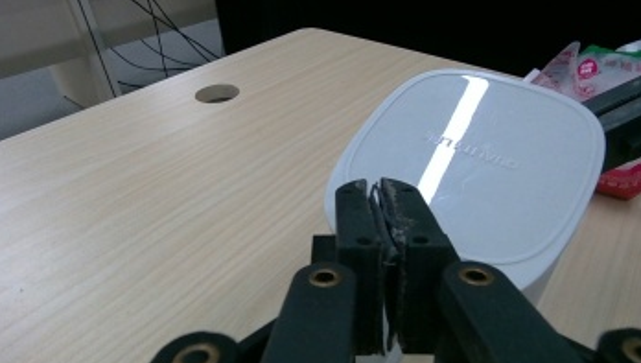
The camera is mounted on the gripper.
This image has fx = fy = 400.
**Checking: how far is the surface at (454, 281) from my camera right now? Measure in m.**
0.070 m

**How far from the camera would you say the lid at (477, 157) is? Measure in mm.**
129 mm

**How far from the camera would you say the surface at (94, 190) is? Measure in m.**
0.322 m

